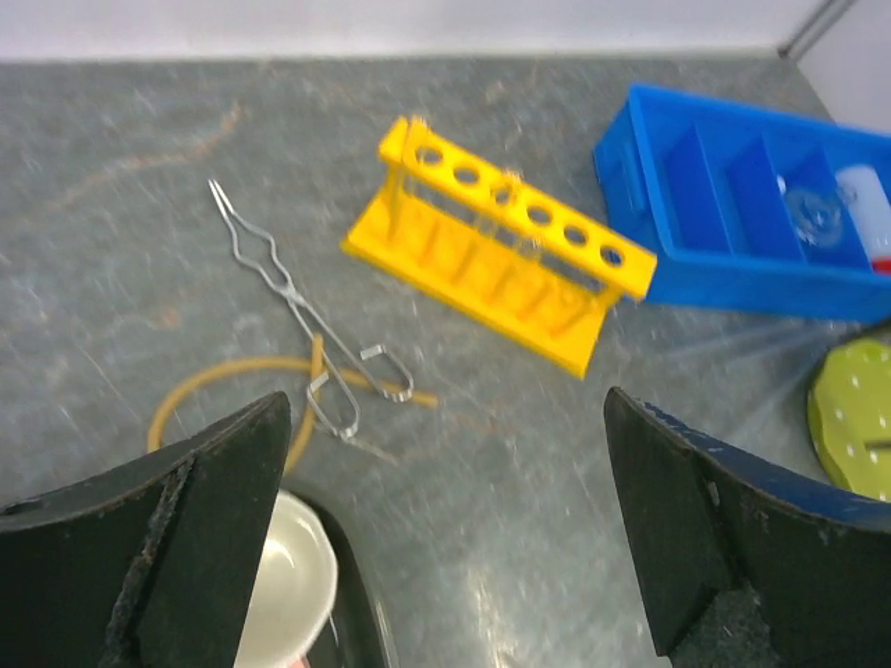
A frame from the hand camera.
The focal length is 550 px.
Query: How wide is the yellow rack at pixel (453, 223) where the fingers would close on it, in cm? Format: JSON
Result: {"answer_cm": 11.3}
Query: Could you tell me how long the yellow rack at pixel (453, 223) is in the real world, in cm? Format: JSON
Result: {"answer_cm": 22.0}
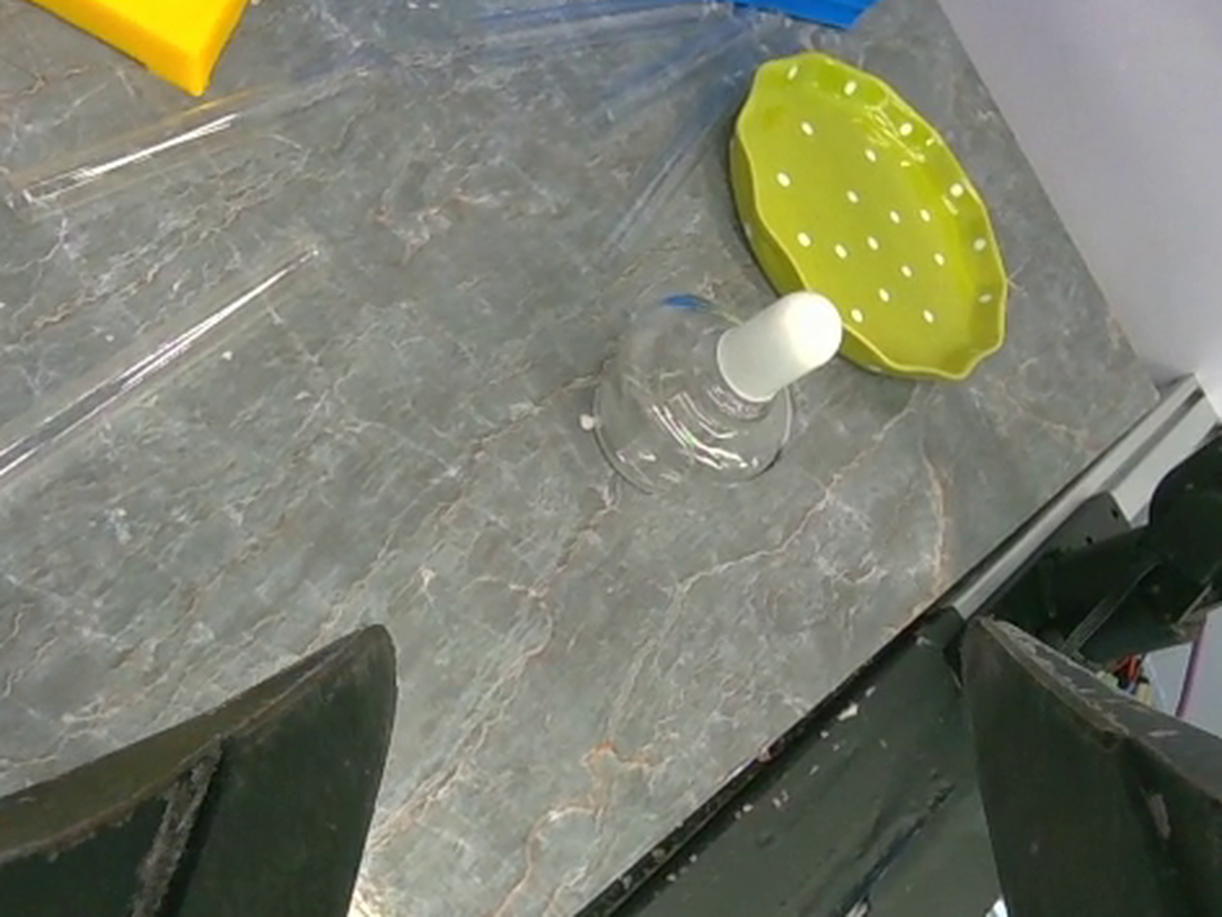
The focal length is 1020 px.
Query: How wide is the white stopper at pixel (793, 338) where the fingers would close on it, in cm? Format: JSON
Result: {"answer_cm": 2.7}
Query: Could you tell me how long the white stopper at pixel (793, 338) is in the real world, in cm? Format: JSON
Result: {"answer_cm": 4.7}
